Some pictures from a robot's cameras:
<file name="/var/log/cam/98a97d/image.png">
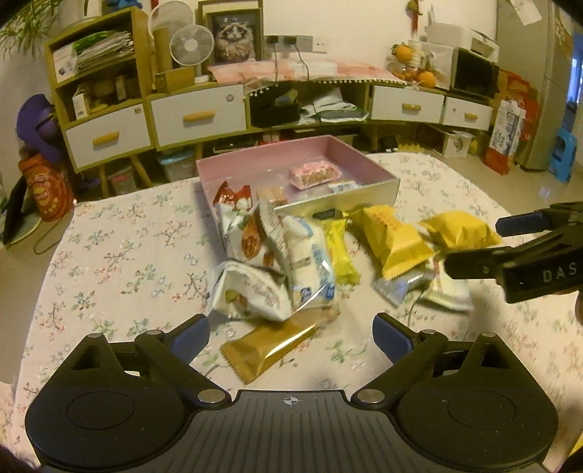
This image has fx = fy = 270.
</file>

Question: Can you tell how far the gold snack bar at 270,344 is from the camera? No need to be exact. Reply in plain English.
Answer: Roughly 9 in from the viewpoint.

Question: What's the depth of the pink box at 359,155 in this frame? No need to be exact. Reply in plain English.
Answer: Depth: 17 in.

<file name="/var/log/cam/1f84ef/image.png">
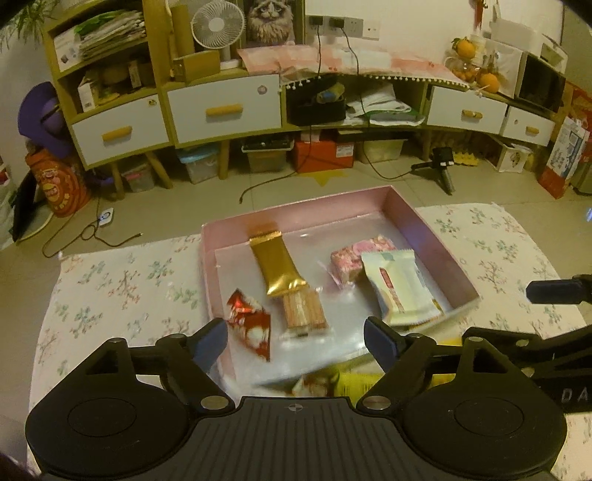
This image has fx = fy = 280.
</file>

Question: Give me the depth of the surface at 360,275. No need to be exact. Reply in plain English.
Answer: Looks like 11 in.

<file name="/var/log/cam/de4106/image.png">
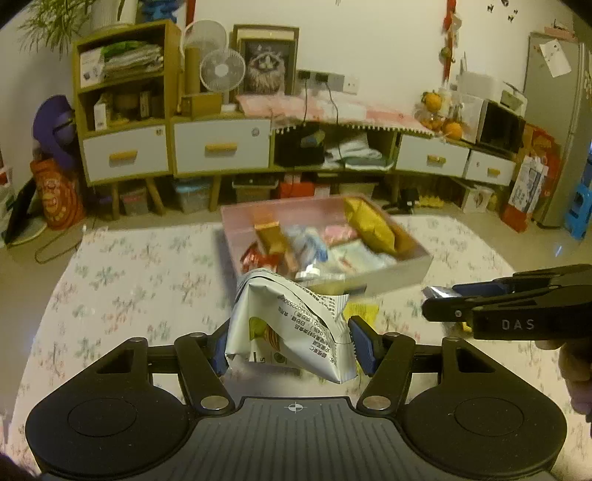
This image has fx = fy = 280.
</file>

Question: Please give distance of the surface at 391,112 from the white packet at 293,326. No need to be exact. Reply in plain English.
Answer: Close to 50 in.

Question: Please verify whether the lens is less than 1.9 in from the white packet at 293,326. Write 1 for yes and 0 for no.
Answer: 0

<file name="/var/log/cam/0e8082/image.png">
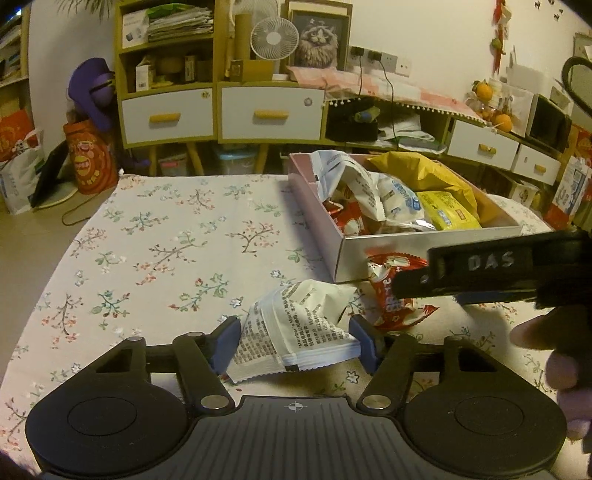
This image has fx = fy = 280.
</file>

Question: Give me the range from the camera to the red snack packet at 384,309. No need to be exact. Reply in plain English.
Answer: Maybe 7 in.

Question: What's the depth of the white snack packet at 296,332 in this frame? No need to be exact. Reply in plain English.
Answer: Estimated at 5 in.

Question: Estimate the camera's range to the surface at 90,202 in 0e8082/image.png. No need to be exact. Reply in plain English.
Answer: It's roughly 37 in from the lens.

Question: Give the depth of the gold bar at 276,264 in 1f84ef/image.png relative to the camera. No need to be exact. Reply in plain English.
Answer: It's about 12 in away.

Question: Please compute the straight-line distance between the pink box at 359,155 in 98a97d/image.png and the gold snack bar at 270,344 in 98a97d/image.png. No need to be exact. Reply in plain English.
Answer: Around 13 in, point to point.

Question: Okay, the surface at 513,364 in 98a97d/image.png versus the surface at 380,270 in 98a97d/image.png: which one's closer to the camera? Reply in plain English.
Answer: The surface at 513,364 in 98a97d/image.png is the nearer one.

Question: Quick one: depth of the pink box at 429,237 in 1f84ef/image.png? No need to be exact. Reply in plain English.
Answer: The depth is 12 in.

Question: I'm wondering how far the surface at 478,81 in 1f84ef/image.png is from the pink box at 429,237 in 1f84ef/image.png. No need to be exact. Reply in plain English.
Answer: About 48 in, straight-line.

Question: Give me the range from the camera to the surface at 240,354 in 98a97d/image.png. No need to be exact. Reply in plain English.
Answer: About 9 in from the camera.

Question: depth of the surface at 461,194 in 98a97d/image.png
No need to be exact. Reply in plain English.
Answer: I'd say 17 in.

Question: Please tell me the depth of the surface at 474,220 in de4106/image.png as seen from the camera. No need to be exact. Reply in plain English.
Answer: I'd say 53 in.

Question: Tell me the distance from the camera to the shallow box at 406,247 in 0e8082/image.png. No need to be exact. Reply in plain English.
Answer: The shallow box at 406,247 in 0e8082/image.png sits about 9 in away.

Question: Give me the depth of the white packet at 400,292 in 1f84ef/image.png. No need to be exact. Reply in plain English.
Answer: It's about 10 in away.

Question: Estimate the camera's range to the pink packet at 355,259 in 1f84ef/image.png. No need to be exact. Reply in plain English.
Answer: That's 11 in.

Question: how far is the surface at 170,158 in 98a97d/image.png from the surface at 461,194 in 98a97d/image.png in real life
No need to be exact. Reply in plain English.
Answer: ~42 in

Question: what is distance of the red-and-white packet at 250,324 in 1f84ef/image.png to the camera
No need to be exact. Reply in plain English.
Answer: Around 9 in.

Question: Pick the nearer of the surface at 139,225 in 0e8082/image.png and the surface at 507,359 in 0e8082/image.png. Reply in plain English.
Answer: The surface at 507,359 in 0e8082/image.png.

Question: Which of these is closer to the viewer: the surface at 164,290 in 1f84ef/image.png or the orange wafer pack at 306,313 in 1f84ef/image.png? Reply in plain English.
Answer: The orange wafer pack at 306,313 in 1f84ef/image.png is closest.

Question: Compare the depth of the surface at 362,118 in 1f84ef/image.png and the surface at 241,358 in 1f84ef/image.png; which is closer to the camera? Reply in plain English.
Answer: It's the surface at 241,358 in 1f84ef/image.png.

